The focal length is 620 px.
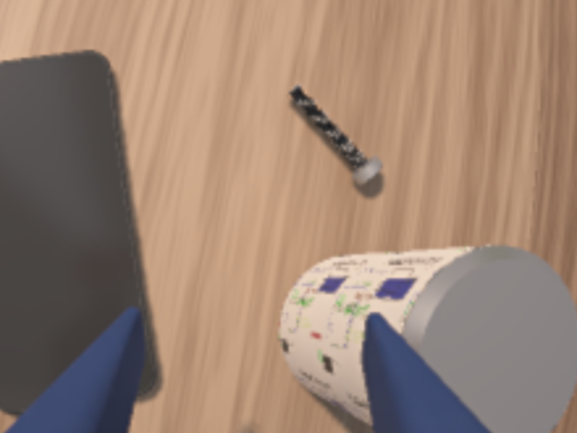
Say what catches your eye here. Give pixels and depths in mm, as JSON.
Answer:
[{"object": "phone", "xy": [43, 219], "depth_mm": 239}, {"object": "can", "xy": [455, 321], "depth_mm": 161}, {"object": "bolt", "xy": [339, 137], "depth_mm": 276}]

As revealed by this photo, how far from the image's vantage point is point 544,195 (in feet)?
1.051

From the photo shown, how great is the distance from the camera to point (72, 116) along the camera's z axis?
0.246 meters

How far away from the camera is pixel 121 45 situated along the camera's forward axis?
26.2 cm

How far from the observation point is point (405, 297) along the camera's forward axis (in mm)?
169

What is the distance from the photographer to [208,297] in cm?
26.4

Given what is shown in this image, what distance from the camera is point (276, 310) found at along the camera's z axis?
27.3 centimetres
